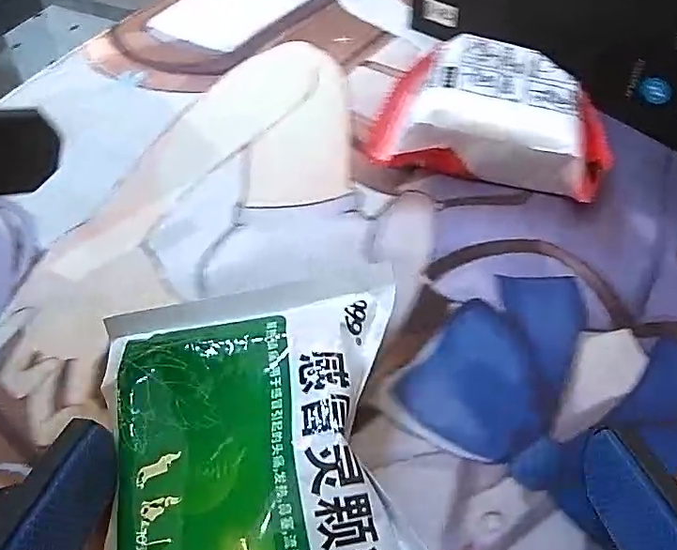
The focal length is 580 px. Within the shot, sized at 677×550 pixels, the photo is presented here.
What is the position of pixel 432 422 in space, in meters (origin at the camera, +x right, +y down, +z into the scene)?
(0.020, 0.032, 0.122)

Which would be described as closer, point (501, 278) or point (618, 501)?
point (618, 501)

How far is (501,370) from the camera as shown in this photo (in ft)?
0.42

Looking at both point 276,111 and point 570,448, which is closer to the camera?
point 570,448

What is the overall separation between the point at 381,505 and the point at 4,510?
67mm

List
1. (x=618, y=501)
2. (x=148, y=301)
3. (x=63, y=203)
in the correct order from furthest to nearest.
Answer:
(x=63, y=203), (x=148, y=301), (x=618, y=501)

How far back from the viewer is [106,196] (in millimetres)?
166

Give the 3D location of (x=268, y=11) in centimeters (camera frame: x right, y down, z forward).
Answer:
(-3.1, -11.5, 23.2)

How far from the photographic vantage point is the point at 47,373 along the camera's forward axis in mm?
129

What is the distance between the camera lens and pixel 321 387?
0.366 ft

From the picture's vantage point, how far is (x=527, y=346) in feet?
0.43

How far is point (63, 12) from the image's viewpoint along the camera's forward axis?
0.875 ft

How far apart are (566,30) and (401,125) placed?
77 mm

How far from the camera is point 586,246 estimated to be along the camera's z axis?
150 mm

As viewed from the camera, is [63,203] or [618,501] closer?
[618,501]

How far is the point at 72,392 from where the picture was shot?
0.415 feet

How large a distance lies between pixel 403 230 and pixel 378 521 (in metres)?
0.08

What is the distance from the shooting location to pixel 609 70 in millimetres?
173

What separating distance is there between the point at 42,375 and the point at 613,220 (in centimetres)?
16.2

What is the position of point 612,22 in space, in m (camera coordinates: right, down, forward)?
(0.089, -0.083, 0.160)

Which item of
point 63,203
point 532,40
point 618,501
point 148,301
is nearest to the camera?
point 618,501

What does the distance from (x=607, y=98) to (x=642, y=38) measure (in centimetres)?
2.9

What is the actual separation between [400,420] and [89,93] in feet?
0.55
